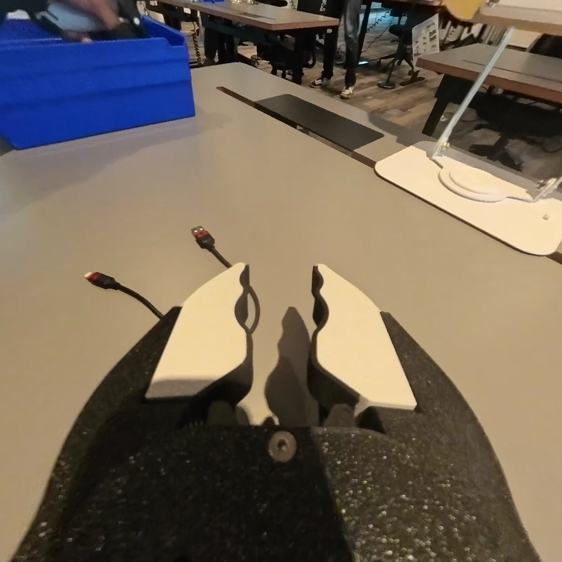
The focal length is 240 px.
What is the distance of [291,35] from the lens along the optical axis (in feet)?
6.55

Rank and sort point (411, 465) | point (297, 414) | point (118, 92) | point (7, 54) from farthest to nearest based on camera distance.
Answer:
point (118, 92), point (7, 54), point (297, 414), point (411, 465)

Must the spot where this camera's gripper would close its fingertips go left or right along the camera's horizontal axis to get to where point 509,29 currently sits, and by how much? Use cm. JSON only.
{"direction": "right", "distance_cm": 25.8}

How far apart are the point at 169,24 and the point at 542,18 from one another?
14.532 feet

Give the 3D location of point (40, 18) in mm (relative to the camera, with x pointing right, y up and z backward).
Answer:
(-302, 330, -296)

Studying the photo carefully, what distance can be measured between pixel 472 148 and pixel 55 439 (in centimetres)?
269.4

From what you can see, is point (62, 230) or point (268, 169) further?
point (268, 169)

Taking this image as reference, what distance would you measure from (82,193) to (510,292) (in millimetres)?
466

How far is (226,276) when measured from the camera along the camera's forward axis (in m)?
0.11

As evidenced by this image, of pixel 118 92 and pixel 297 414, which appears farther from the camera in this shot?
pixel 118 92

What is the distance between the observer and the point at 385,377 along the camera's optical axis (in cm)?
6.6

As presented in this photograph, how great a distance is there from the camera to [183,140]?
371 millimetres

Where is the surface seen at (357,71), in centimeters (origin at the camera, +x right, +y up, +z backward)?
(119.1, 325.1, -365.5)

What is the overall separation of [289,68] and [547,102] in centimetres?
213.3

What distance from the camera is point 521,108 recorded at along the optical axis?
1.17 m

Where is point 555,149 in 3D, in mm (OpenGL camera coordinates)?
(2604, 1246, -2233)

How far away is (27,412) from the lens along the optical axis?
0.15 meters

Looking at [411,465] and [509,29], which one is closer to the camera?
[411,465]

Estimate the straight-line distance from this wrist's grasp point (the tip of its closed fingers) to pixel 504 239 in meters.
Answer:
0.27

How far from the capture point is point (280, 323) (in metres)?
0.19

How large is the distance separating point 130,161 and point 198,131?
0.13 meters

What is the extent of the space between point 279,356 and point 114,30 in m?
0.49

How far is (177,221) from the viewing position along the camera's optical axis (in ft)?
0.84

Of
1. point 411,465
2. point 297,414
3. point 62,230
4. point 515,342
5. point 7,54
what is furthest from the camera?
point 7,54

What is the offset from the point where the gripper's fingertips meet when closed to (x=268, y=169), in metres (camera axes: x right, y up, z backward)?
(-0.017, 0.146, -0.187)

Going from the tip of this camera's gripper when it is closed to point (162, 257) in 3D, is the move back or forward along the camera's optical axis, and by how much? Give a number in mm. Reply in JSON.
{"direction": "forward", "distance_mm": 83}

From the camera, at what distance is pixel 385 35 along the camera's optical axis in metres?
4.61
